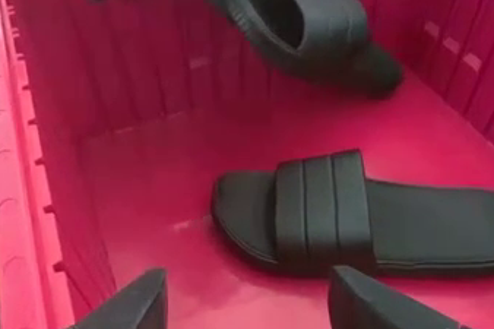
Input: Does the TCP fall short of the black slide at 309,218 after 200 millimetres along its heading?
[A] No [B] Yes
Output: B
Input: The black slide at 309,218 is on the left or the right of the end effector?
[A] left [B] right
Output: B
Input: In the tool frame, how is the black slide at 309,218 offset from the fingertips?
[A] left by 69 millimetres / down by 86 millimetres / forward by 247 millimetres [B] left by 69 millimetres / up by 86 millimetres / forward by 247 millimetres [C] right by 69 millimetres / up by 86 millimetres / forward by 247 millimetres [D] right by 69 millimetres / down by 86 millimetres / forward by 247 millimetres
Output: D
